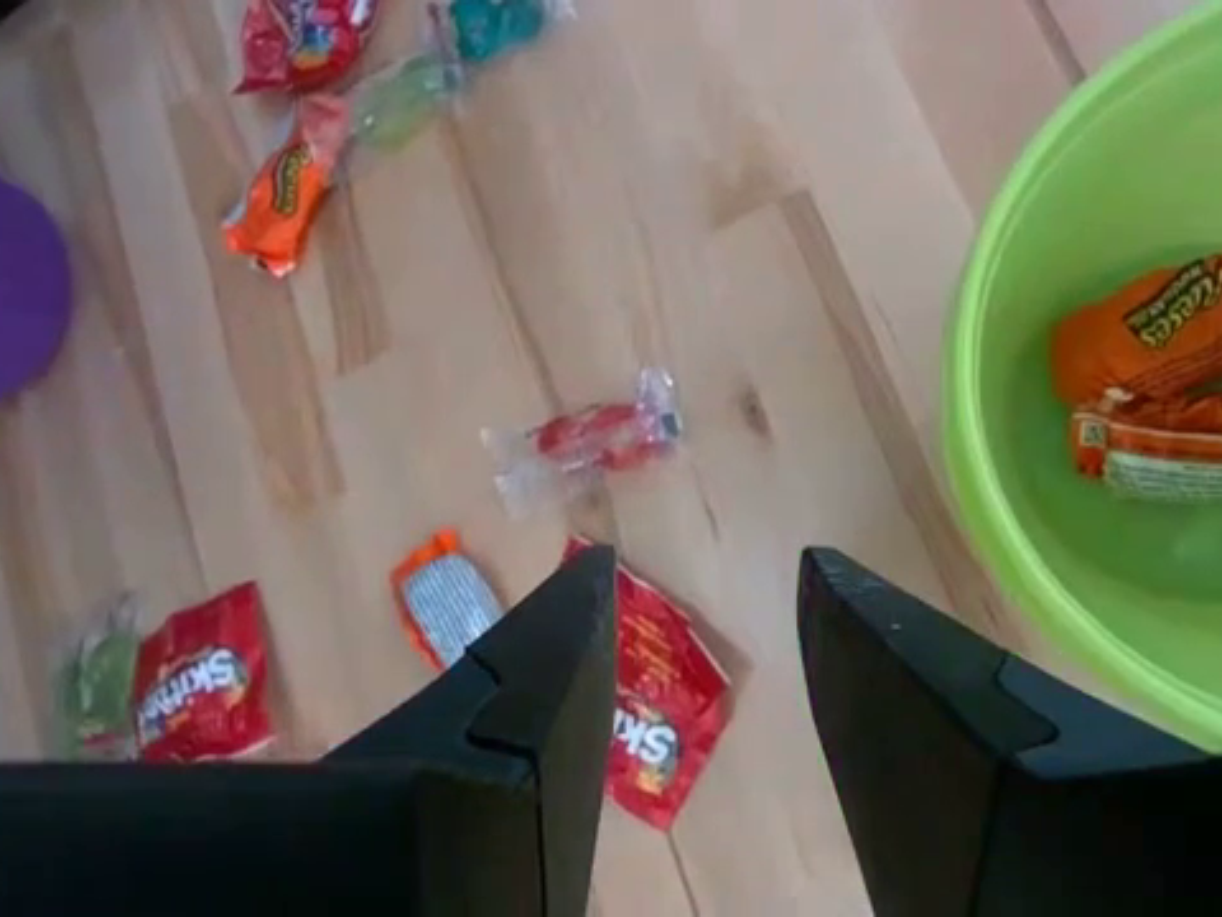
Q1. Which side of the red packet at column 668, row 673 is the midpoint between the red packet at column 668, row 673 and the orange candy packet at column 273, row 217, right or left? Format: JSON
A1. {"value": "left"}

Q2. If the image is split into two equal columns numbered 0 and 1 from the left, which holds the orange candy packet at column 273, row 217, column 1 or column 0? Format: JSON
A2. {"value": "column 0"}

